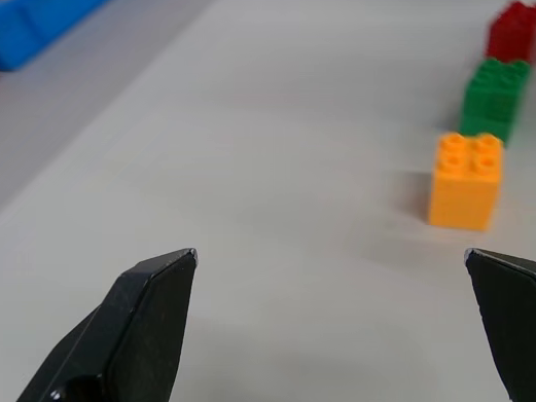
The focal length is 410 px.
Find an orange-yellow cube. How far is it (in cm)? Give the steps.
Pixel: (465, 180)
Endpoints: (460, 228), (471, 137)
Apparent size = sqrt((471 - 460)^2 + (228 - 137)^2) = 92 px
True size ≈ 4.6 cm
Depth = focal length * true size / apparent size = 410 * 4.6 / 92 = 20.5 cm
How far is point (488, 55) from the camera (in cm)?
27.3
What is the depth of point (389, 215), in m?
0.222
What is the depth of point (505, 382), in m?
0.085
